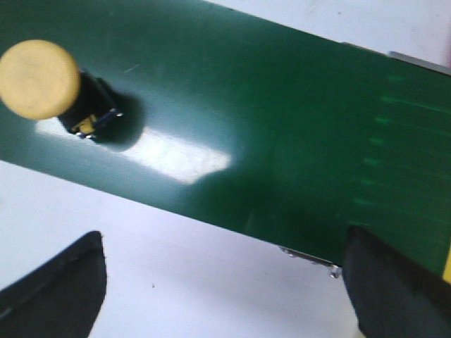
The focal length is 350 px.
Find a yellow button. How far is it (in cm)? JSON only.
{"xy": [39, 75], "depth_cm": 16.4}
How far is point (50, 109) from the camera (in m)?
0.164
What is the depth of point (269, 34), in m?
0.243
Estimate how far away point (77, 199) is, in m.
0.300
